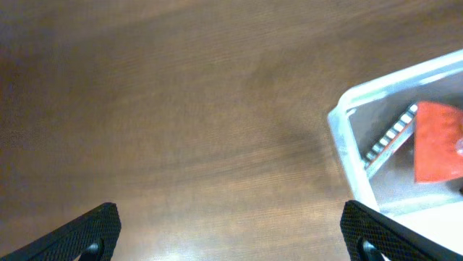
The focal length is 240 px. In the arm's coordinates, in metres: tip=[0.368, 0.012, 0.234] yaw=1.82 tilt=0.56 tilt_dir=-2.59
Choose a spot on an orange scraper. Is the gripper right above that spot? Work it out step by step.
Orange scraper: at (439, 117)
Going straight down, the gripper lands at: (262, 167)
Offset right in the picture ≈ 0.211 m
Offset up in the picture ≈ 0.065 m
Picture right, in the arm's axes = (cos(yaw), sin(yaw)) = (cos(1.82), sin(1.82)) = (-0.247, 0.969)
Picture up, in the arm's axes = (-sin(yaw), cos(yaw)) = (-0.969, -0.247)
Move = offset right × picture right + offset up × picture up = 0.211 × (-0.247, 0.969) + 0.065 × (-0.969, -0.247) = (-0.115, 0.188) m
Goal = tip + move = (0.368, 0.012) + (-0.115, 0.188) = (0.253, 0.200) m
Length of the move = √((-0.115)² + 0.188²) = 0.220 m
Lined up (within 0.02 m)? 0.220 ≥ 0.02, so no
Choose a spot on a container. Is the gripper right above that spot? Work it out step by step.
Container: at (414, 203)
Going straight down, the gripper lands at: (262, 167)
Offset right in the picture ≈ 0.196 m
Offset up in the picture ≈ -0.043 m
Picture right, in the arm's axes = (cos(yaw), sin(yaw)) = (cos(1.82), sin(1.82)) = (-0.247, 0.969)
Picture up, in the arm's axes = (-sin(yaw), cos(yaw)) = (-0.969, -0.247)
Move = offset right × picture right + offset up × picture up = 0.196 × (-0.247, 0.969) + (-0.043) × (-0.969, -0.247) = (-0.007, 0.201) m
Goal = tip + move = (0.368, 0.012) + (-0.007, 0.201) = (0.361, 0.213) m
Length of the move = √((-0.007)² + 0.201²) = 0.201 m
Lined up (within 0.02 m)? 0.201 ≥ 0.02, so no
